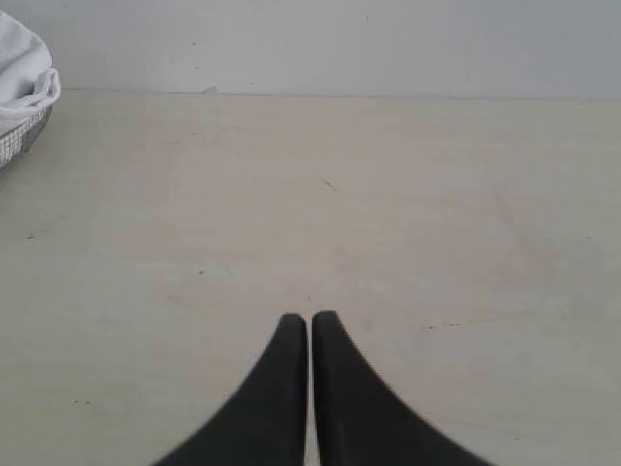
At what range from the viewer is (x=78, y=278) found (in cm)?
39.5

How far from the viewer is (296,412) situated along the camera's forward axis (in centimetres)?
7.5

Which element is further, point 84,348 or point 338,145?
point 338,145

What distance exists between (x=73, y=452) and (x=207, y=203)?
243 millimetres

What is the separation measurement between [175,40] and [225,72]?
7.4cm

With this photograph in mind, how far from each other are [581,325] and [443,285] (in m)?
0.094

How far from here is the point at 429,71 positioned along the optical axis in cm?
62.7

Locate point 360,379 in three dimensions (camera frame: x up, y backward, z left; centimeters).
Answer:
(-2.4, -8.4, -0.8)

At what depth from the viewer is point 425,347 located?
1.096 ft

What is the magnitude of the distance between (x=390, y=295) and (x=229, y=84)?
42.4 centimetres

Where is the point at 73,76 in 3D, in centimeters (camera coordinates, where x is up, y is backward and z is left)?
(21.9, -69.3, 33.1)

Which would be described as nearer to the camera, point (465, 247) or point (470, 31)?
point (465, 247)

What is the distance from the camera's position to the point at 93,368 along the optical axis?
12.87 inches

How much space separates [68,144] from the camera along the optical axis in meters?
0.572

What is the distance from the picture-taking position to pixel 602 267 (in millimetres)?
392

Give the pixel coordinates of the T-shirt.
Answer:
(17, 68)

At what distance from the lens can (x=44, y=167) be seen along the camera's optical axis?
20.91 inches

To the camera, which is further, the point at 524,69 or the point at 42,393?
the point at 524,69
